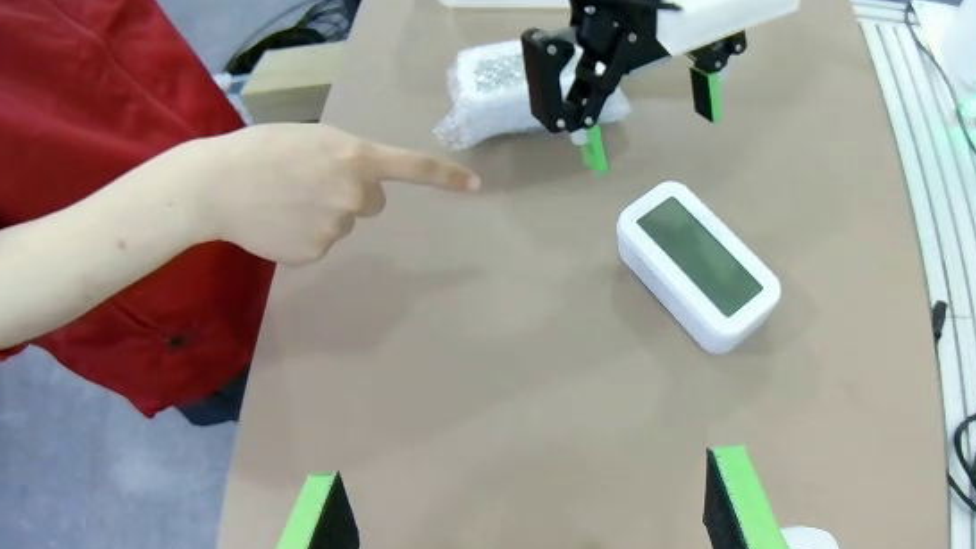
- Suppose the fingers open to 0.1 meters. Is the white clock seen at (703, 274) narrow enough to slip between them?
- Yep
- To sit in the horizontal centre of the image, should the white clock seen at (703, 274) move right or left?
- Left
